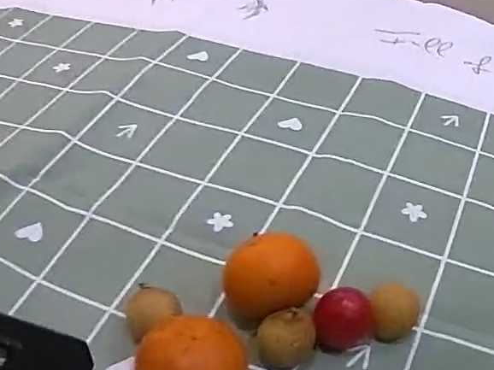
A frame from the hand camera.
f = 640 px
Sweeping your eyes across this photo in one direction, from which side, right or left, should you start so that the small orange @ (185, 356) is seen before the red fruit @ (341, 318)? left
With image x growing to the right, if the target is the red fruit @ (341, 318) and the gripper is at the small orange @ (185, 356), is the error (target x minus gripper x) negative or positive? positive
